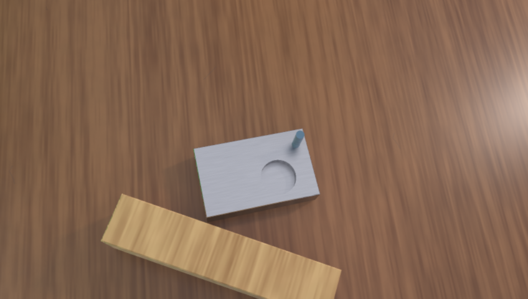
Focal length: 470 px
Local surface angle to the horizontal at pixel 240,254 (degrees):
0
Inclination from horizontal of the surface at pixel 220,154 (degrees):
0
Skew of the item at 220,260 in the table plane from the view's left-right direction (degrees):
18
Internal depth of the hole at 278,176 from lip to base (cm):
0.7
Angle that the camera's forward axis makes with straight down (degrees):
19
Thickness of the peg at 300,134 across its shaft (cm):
0.7
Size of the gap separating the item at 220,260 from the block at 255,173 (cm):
0.7
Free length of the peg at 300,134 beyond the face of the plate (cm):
2.5
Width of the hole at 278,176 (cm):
3.1
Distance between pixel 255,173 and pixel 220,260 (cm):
8.4
